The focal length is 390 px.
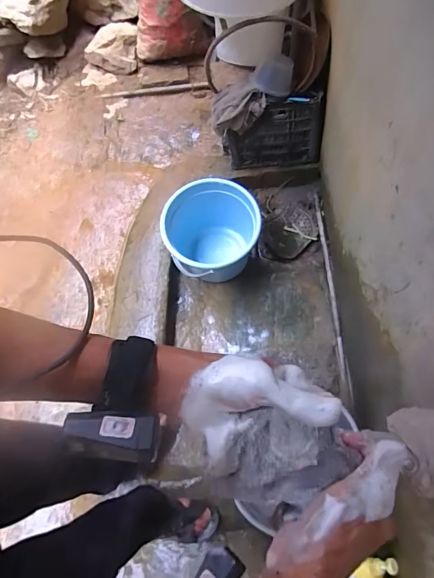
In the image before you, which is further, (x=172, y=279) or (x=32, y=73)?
(x=32, y=73)

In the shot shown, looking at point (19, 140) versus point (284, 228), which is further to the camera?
point (19, 140)

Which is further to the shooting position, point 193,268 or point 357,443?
point 193,268

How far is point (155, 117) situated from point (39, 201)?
66.1 cm

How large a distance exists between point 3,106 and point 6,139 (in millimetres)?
211

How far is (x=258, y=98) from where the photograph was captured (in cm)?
122.6

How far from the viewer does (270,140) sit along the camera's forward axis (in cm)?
140.6

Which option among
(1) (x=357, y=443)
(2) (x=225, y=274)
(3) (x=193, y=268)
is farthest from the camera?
(2) (x=225, y=274)

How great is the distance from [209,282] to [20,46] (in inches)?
57.94

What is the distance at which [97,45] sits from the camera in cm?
185.0

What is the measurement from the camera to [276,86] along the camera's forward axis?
1.183 metres

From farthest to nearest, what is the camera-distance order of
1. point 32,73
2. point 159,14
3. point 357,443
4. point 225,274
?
point 32,73 > point 159,14 > point 225,274 > point 357,443

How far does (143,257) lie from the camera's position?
56.99 inches

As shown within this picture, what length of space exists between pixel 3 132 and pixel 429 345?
194.2cm

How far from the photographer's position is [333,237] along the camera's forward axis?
134.7 cm

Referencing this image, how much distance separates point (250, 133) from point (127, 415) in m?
1.285

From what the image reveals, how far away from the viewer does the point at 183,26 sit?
1.800m

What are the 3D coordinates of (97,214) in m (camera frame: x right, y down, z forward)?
(-0.479, -0.312, 1.640)

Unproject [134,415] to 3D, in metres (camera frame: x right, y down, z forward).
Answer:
(-0.062, 0.096, 0.327)

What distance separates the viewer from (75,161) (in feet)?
5.761

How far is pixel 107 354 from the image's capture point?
0.342 m

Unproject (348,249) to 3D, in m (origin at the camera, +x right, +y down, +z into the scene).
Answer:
(0.389, -0.118, 1.117)

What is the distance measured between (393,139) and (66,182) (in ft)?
4.503
